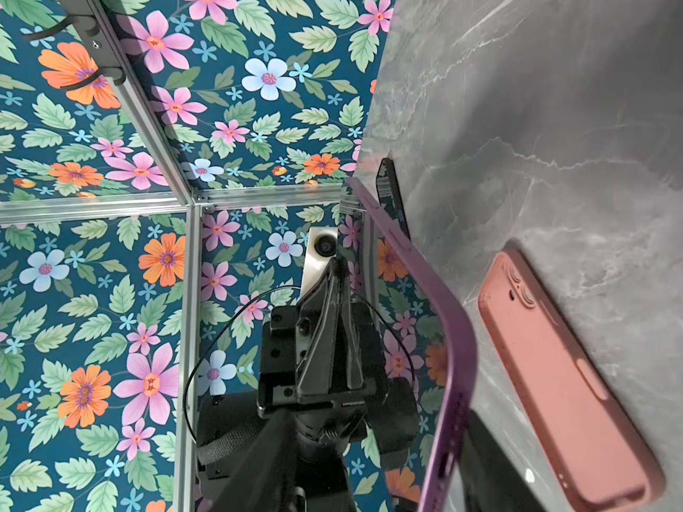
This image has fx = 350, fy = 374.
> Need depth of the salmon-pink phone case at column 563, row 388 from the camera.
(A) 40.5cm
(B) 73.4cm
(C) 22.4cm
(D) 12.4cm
C
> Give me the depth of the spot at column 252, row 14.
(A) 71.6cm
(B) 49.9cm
B
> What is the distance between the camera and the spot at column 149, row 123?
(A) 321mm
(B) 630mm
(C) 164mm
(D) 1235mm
B
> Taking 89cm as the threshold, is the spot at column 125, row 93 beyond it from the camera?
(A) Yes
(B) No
B
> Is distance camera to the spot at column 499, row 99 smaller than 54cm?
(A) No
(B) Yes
B
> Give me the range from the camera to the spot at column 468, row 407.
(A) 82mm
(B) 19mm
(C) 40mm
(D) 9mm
A
